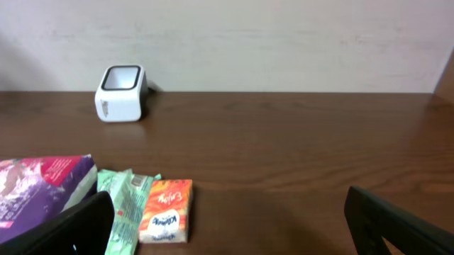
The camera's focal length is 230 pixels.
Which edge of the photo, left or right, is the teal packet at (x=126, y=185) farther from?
Right
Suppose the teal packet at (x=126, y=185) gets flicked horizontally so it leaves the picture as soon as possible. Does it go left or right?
Left
